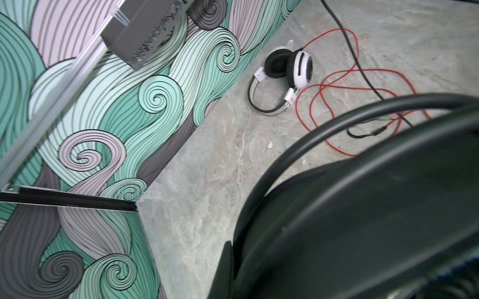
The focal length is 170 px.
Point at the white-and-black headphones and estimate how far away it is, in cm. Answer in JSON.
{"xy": [288, 63], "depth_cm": 48.5}
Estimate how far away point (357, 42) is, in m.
0.506
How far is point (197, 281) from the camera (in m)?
0.503
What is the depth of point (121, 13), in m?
0.386
